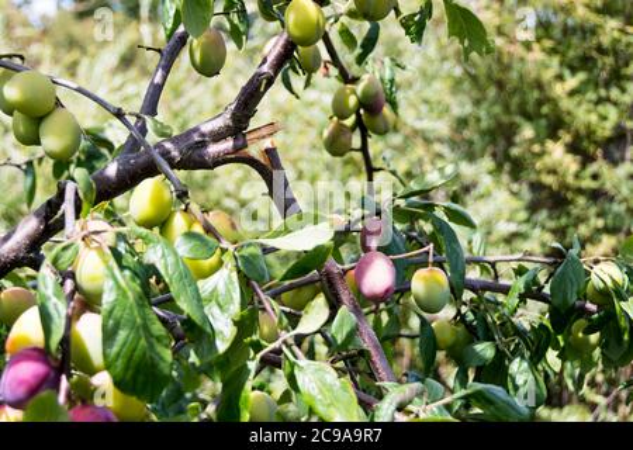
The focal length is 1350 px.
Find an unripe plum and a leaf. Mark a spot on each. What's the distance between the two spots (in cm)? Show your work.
Unripe plum: at (87, 343), depth: about 84.3 cm
Leaf: at (132, 336), depth: about 81.3 cm
Difference across the image: about 3.3 cm
Depth difference = 84.3 - 81.3 = 3.0 cm
Distance = sqrt(difference across the image^2 + depth difference^2) = sqrt(3.3^2 + 3.0^2) = 4.5 cm
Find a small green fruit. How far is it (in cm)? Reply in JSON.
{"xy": [61, 134], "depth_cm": 106.5}
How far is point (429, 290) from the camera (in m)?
1.17
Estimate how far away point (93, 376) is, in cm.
87.6
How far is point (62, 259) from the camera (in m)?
0.85
